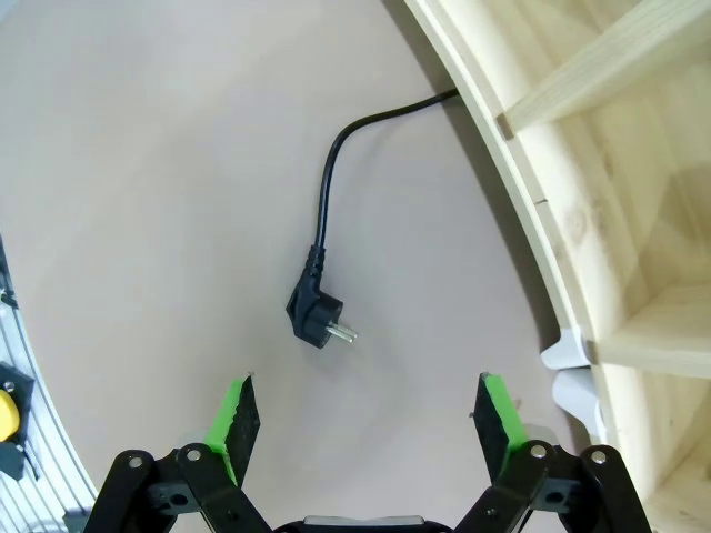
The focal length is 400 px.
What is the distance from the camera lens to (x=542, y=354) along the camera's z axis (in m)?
0.32

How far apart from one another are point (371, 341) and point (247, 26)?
294 mm

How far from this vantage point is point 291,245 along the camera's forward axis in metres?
0.29

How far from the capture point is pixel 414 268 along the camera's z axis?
31.1 cm

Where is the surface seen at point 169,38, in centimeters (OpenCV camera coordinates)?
(-16.7, -21.1, 28.7)

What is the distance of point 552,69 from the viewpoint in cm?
27.8

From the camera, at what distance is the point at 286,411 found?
11.17 inches

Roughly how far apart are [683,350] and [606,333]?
0.08 metres

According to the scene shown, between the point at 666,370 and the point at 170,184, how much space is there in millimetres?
376

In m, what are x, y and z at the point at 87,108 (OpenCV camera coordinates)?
(-0.231, -0.143, 0.269)

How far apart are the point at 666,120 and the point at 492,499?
0.40 m

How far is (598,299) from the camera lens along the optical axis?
265mm

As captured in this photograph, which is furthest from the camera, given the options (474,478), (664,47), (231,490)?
(474,478)

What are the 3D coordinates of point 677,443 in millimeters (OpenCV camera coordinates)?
(313, 165, 276)

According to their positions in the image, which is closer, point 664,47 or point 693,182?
point 664,47

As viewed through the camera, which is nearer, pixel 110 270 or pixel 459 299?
pixel 110 270

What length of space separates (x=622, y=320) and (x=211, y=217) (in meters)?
0.33

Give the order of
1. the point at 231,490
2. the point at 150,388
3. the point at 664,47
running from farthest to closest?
the point at 150,388, the point at 664,47, the point at 231,490

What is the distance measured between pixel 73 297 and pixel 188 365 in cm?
10.9

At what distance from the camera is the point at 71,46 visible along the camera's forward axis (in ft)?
0.88

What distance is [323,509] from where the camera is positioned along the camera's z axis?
11.11 inches

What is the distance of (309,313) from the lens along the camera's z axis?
0.26 metres

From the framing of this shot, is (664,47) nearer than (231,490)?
No
